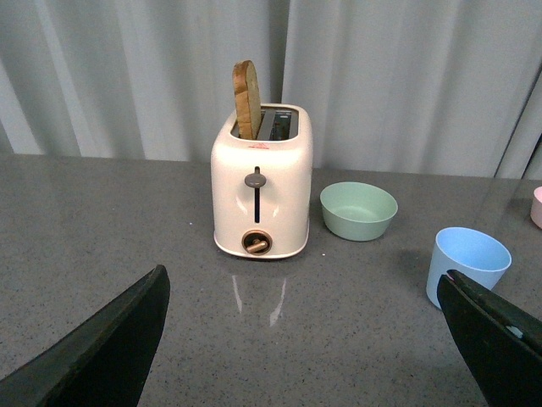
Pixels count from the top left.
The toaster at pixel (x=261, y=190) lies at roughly 39.4 cm from the camera.
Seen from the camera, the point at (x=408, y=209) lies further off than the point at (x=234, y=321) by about 22.1 cm.
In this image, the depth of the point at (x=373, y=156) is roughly 71.5 cm.
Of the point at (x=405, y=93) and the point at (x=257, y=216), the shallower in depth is the point at (x=257, y=216).
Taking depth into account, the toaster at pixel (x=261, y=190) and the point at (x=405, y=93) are 41.0 cm apart.
